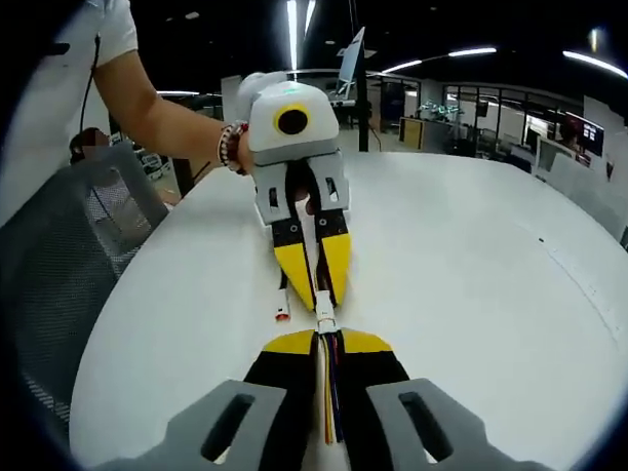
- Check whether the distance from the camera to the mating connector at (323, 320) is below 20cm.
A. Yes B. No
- A
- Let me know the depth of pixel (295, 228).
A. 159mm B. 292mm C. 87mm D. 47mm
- A
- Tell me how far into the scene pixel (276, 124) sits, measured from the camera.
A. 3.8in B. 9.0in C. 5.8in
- C
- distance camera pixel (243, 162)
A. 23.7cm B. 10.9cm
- A
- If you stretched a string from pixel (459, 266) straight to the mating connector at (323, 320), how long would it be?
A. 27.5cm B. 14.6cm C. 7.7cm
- B
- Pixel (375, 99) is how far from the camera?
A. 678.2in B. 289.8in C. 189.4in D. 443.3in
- C
